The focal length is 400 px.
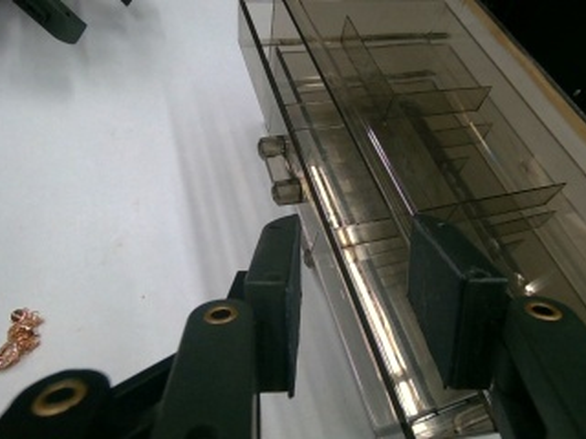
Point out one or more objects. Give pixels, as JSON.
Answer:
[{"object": "box", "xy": [411, 149]}]

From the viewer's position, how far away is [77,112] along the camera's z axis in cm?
29.4

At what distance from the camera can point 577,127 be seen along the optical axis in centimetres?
19.3

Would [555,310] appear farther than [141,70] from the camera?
No

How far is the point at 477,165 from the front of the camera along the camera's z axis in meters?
0.255

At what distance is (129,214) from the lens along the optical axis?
0.253 meters

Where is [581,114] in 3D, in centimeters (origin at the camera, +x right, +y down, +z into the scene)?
(14.8, -5.4, 19.2)

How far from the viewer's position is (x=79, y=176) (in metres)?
0.264

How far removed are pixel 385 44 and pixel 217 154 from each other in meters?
0.140

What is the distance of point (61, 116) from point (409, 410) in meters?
0.293

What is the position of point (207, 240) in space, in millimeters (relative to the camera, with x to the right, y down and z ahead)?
(-52, 13, 249)

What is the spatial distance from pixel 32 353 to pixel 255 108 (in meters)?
0.216

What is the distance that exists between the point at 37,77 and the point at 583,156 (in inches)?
14.34

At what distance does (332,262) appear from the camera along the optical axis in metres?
0.141

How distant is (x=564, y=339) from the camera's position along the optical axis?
5.8 cm

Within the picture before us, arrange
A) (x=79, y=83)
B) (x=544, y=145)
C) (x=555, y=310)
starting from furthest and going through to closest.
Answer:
(x=79, y=83) > (x=544, y=145) > (x=555, y=310)

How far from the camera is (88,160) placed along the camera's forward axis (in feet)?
0.894

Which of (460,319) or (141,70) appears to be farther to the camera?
(141,70)
